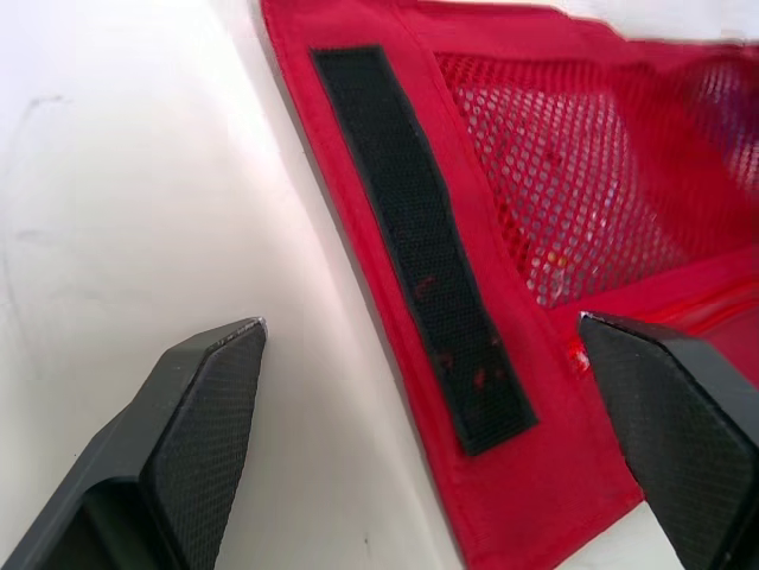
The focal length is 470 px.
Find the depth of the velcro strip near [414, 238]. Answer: 115 mm
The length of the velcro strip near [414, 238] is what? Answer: 110 mm
